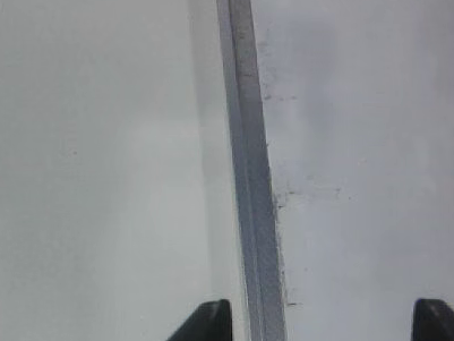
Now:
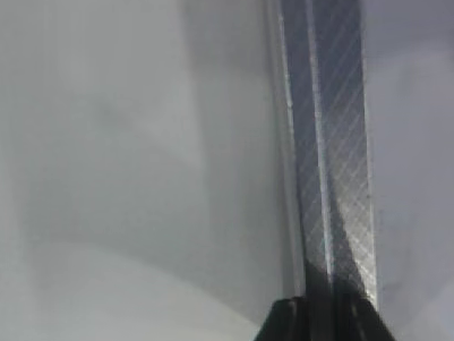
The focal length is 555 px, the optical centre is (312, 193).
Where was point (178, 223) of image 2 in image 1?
out of view
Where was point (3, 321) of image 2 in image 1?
[84, 32]
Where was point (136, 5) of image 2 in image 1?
out of view
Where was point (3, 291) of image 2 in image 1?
[87, 19]
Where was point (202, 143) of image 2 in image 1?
out of view
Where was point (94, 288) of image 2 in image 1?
[126, 22]
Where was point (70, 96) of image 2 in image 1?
out of view
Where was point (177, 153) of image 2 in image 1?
out of view
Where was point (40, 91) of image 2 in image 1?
out of view
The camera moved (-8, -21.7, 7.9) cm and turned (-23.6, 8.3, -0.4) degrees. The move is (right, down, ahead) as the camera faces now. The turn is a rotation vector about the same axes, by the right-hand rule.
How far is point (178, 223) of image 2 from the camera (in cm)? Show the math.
Match in image 1: out of view, so can't triangulate
Estimated depth ≈ 13.5 cm
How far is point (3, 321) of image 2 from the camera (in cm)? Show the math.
Match in image 1: (84, 32)
Lens distortion: small
Corrected for the turn = (84, 32) rotated by (23.6, -8.3, 0.4) degrees = (-93, -304)
Shift in y = -304 - 321 = -625 px
Pixels from centre = -304 - 193 = -497 px
Depth = (focal length · move down - pixels from centre · move ahead) / shift = (555 · (-21.7) - (-497) · 7.9) / (-625) = (-12043.5 - (-3926.3)) / (-625) = -8117.2 / (-625) = 13.0 cm
